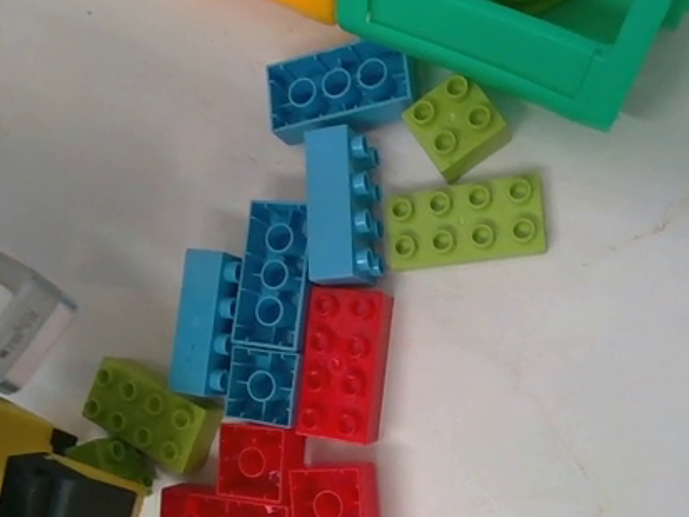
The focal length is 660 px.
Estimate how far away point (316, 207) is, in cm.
26.9
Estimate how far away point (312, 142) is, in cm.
27.2
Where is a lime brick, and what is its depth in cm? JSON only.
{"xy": [132, 406], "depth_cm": 30.8}
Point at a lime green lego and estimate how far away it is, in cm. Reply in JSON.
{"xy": [491, 219], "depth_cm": 26.5}
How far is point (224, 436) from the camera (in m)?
0.286
